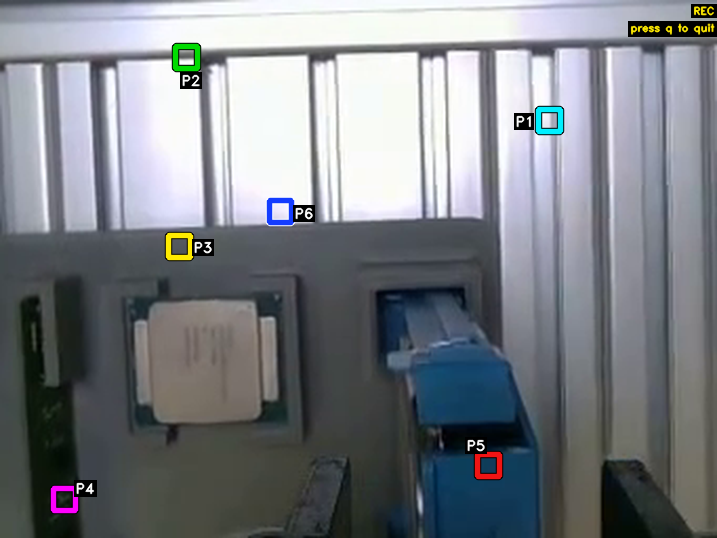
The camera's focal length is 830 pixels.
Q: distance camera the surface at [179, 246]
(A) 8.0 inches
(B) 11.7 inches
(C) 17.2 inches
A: (B)
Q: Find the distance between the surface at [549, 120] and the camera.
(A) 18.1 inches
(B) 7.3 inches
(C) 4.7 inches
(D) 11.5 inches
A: (D)
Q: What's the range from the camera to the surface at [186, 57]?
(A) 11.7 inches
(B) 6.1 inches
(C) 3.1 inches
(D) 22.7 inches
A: (A)
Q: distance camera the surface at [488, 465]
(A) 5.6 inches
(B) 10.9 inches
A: (A)
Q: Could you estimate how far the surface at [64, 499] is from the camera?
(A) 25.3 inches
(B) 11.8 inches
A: (B)
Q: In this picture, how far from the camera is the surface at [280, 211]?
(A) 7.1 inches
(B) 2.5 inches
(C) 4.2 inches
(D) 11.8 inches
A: (D)
